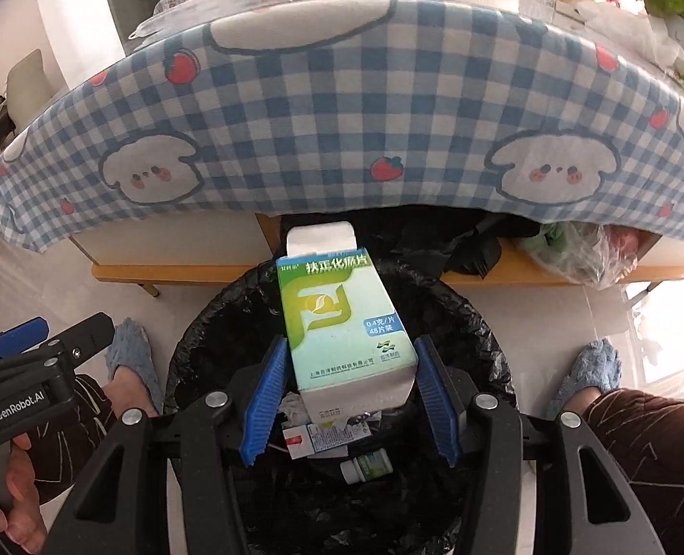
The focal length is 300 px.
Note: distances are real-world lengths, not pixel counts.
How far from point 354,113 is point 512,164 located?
0.393ft

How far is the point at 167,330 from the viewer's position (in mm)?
529

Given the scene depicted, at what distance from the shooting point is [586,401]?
1.012ft

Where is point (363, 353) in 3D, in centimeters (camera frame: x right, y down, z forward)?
(0.8, 3.0, 11.4)

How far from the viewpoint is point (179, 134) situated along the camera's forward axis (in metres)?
0.173

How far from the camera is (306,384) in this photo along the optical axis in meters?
0.106

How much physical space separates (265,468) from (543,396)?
44.9 cm

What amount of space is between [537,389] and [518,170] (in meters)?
0.408

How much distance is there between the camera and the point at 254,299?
0.856ft

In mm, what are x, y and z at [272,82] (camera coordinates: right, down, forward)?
(-42, -113, 144)

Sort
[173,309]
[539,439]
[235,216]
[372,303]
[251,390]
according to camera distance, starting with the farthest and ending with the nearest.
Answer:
[173,309] > [235,216] > [372,303] > [251,390] > [539,439]

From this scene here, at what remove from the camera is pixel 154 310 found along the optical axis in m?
0.554

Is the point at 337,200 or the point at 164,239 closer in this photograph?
the point at 337,200

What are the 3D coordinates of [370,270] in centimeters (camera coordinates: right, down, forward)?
(1.3, -0.4, 14.3)

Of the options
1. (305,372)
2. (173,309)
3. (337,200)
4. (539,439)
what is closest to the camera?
(539,439)

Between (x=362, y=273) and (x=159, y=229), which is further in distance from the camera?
(x=159, y=229)

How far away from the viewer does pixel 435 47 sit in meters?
0.118

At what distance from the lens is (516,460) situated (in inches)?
2.02

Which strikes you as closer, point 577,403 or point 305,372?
point 305,372

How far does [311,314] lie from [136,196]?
0.748 ft

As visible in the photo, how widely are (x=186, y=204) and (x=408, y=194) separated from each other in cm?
19.5

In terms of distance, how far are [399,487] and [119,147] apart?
0.446 metres

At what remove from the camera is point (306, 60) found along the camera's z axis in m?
0.132
